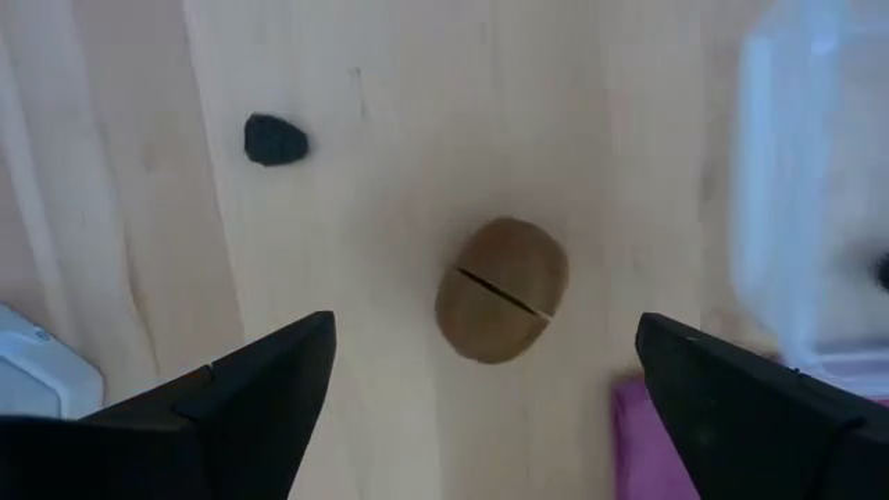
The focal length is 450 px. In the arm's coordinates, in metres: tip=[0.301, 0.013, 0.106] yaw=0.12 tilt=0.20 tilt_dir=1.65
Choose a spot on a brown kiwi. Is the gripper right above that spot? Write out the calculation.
Brown kiwi: at (504, 282)
Where the gripper would land: (472, 274)
Offset right in the picture: about 0.013 m
Offset up in the picture: about -0.003 m
Picture right, in the arm's axes = (cos(yaw), sin(yaw)) = (cos(0.12), sin(0.12)) = (0.993, 0.120)
Picture up, in the arm's axes = (-sin(yaw), cos(yaw)) = (-0.120, 0.993)
Move = offset right * picture right + offset up * picture up = 0.013 * (0.993, 0.120) + (-0.003) * (-0.120, 0.993) = (0.013, -0.001) m
Target = tip + move = (0.301, 0.013) + (0.013, -0.001) = (0.314, 0.012) m
Distance to move = sqrt(0.013^2 + (-0.001)^2) = 0.013 m
Lined up (within 0.02 m)? 0.013 < 0.02, so yes
